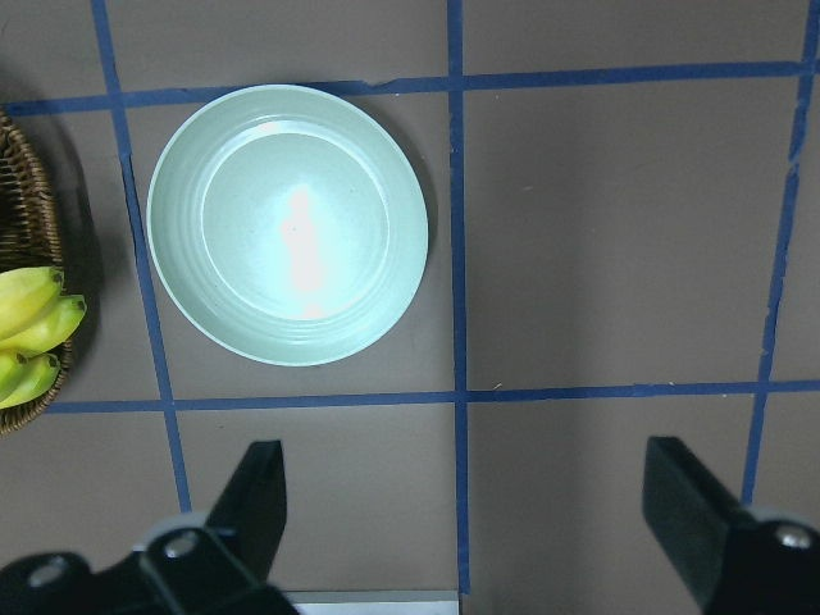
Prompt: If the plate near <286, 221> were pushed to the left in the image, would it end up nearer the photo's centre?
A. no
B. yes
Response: A

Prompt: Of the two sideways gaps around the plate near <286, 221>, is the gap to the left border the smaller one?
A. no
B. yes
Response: B

